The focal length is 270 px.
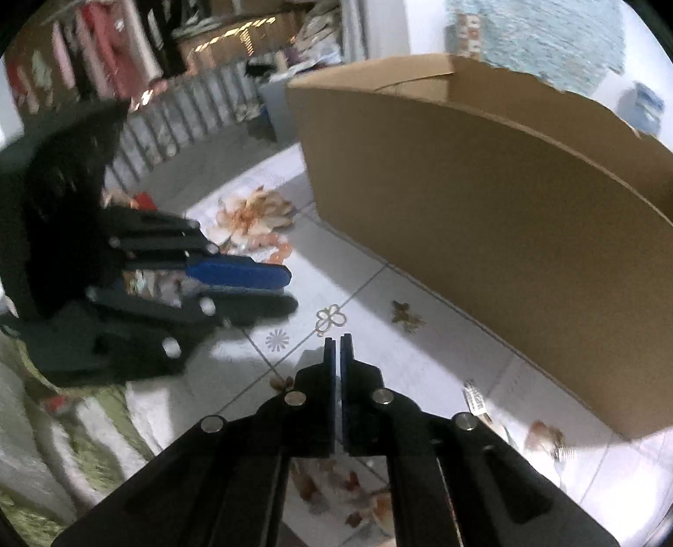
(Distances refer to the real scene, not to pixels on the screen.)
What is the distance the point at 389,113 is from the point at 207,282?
129 mm

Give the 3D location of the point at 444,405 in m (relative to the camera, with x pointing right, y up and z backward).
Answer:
(0.057, -0.069, -0.121)

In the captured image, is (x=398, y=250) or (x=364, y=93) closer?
(x=364, y=93)

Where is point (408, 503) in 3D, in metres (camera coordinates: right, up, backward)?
(0.016, -0.049, -0.041)

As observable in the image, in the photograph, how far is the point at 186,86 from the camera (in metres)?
1.624

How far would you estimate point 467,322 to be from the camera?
147mm

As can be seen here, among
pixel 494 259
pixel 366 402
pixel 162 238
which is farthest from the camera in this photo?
pixel 162 238

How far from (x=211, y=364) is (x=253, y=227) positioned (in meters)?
0.130

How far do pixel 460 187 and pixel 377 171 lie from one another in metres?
0.048

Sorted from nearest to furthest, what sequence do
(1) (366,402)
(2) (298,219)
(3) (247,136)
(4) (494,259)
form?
(1) (366,402)
(4) (494,259)
(2) (298,219)
(3) (247,136)

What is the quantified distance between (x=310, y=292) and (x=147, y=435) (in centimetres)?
16.1

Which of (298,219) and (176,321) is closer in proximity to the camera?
(176,321)

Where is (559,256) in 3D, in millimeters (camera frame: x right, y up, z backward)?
(83, 7, -74)

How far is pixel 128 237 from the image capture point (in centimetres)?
12.6

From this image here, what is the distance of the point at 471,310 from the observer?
143mm

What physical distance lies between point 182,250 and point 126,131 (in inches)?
97.11

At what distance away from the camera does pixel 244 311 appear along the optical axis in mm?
136

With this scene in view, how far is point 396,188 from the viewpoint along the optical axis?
0.417 feet

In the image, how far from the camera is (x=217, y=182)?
135.8 cm

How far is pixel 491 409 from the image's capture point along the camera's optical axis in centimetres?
11.3

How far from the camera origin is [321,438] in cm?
7.3

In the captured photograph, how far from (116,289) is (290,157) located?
26.8 cm

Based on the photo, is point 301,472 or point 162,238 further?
point 162,238
